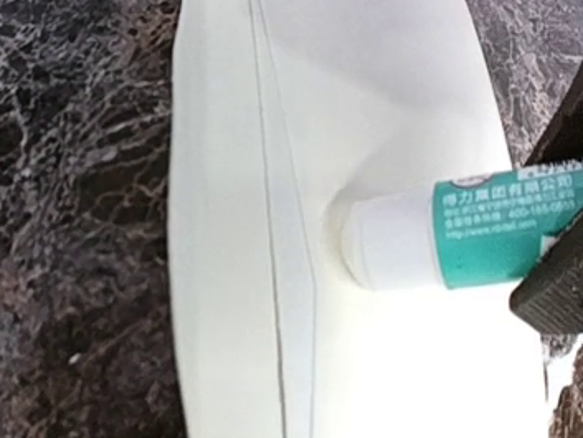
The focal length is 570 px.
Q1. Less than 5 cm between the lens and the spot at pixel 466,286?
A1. Nope

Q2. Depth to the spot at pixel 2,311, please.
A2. I'd estimate 8.9 cm.

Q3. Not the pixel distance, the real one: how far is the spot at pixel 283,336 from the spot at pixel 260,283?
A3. 1.2 cm or so.

